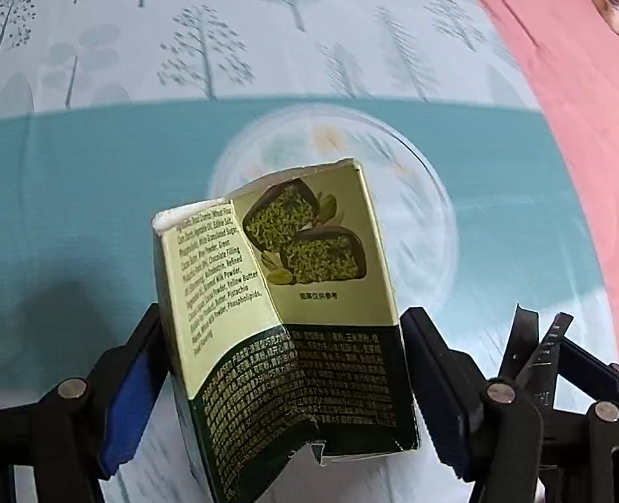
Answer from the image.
**Question:** does the camera sit more than 61mm from the crushed carton seen at [283, 323]
True or false?
**Answer:** true

**Question:** What distance is the spot at pixel [41, 207] from the camera at?
**Answer:** ~243mm

**Question:** The spot at pixel [379, 164] is how far from the camera?
**Answer:** ~321mm

**Question:** Please report the distance between the lens and the spot at pixel [461, 401].
**Answer:** ~77mm

**Question:** The spot at pixel [554, 163] — depth?
**Answer:** ~386mm

**Question:** What depth does the camera see the spot at pixel [430, 69] at?
**Answer:** ~375mm

